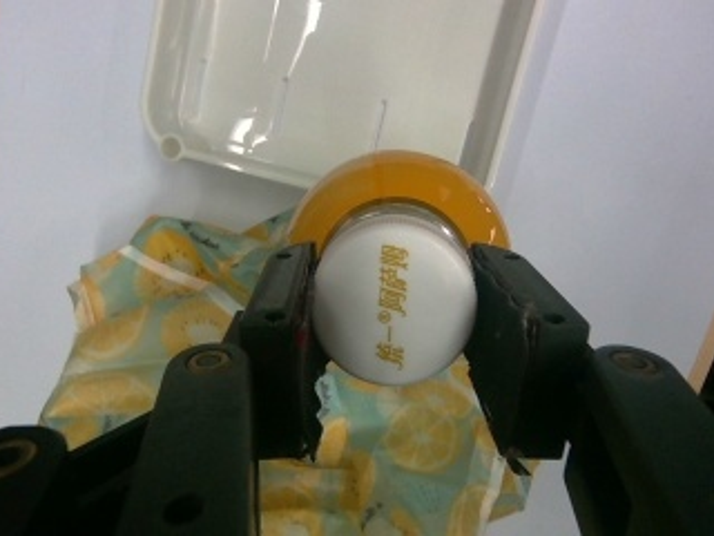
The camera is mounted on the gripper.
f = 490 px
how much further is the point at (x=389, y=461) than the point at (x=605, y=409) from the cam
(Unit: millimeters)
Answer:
The gap is 237 mm.
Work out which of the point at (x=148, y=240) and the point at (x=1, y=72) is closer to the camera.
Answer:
The point at (x=148, y=240) is nearer.
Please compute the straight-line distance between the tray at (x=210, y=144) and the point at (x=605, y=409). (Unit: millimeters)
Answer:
I'd say 293 mm.
